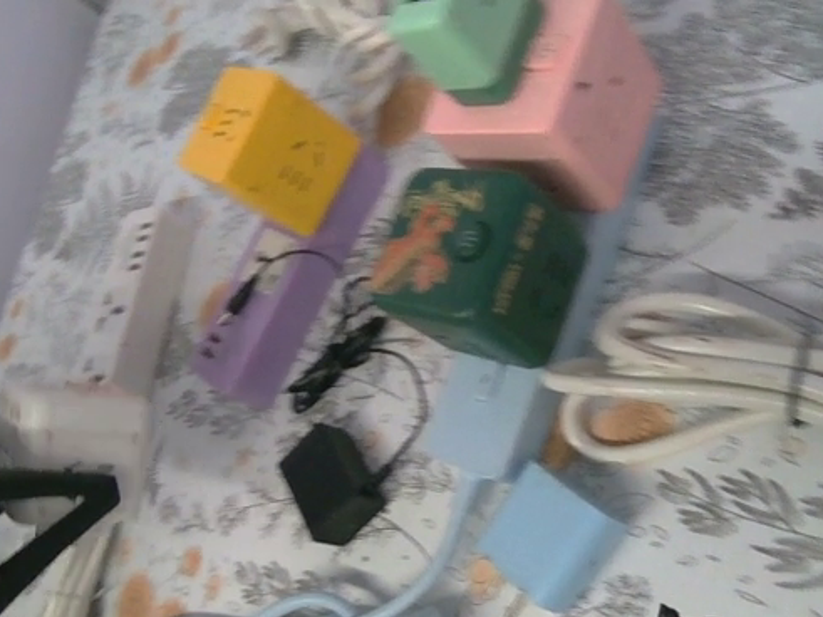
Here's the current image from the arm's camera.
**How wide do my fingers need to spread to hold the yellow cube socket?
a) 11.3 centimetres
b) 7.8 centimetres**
b) 7.8 centimetres

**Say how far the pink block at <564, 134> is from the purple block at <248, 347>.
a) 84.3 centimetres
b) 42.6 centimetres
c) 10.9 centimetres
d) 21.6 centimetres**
d) 21.6 centimetres

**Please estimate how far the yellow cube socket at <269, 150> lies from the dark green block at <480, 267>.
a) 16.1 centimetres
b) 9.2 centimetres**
a) 16.1 centimetres

